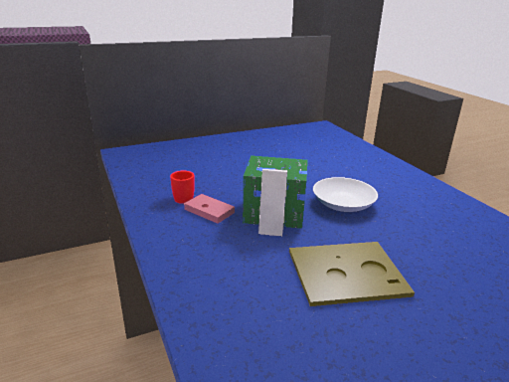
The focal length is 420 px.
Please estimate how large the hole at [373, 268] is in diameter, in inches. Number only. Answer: 1.8
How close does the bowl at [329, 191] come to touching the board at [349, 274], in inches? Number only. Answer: 4.0
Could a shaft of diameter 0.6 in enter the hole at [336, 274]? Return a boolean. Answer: true
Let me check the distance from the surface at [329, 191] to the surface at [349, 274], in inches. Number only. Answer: 12.4
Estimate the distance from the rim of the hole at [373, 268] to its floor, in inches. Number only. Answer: 0.3
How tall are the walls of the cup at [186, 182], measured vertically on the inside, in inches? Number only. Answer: 2.3
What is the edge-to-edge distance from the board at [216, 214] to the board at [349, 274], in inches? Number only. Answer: 6.8
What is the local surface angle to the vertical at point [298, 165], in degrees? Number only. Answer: 90
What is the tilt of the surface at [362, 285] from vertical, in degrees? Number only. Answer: 90
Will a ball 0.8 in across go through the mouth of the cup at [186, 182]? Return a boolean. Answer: true
